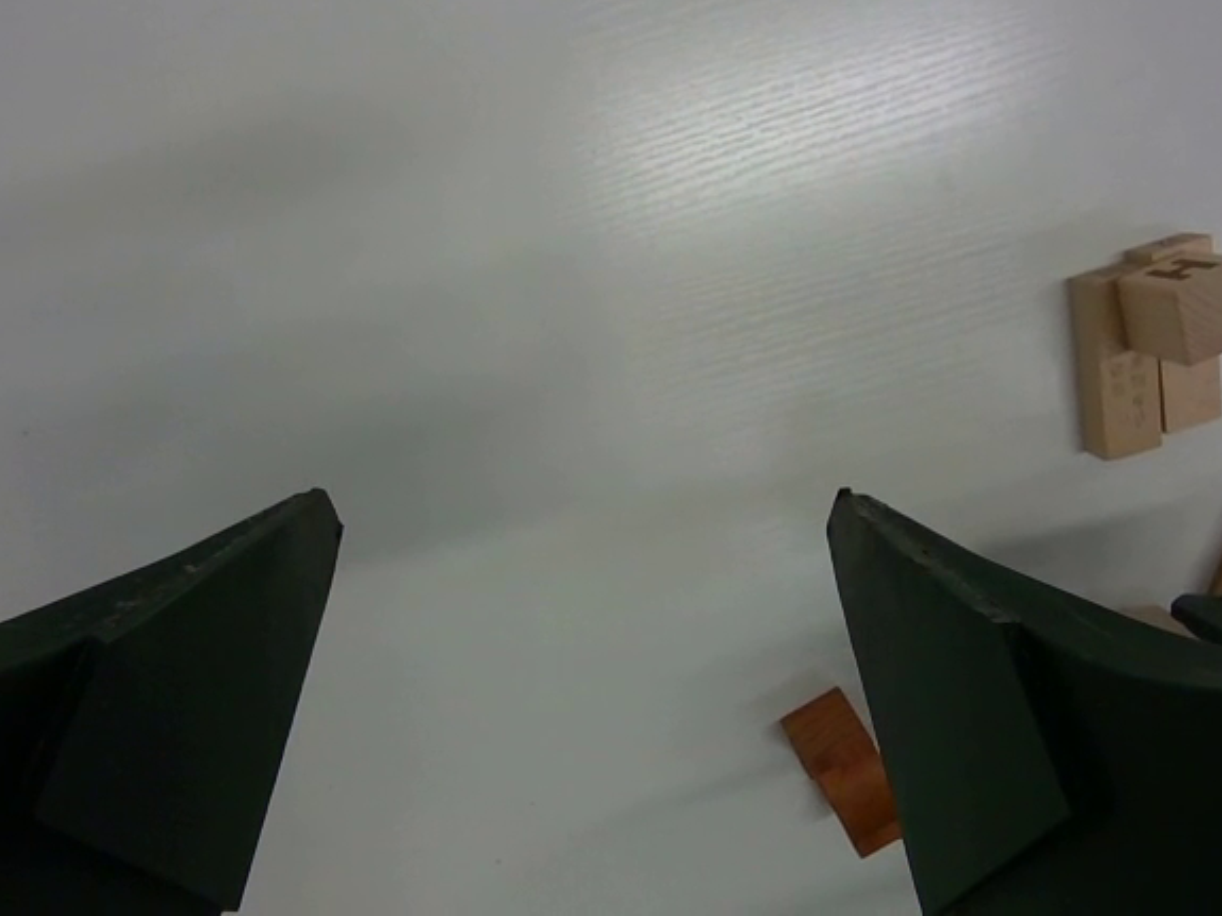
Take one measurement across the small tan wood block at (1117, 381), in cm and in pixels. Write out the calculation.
Actual size ≈ 7.6 cm
Opposite edges: (1106, 268), (1125, 456)
Size in the image = sqrt((1125 - 1106)^2 + (456 - 268)^2) = 189 px
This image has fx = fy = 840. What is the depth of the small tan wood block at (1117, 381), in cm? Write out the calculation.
Distance = focal length * actual size / size in the image = 840 * 7.6 / 189 = 33.8 cm
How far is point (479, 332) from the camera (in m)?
0.298
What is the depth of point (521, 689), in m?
0.339
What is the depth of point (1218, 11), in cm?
29.9
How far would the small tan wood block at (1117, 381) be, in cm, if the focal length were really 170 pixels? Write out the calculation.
Distance = focal length * actual size / size in the image = 170 * 7.6 / 189 = 6.8 cm
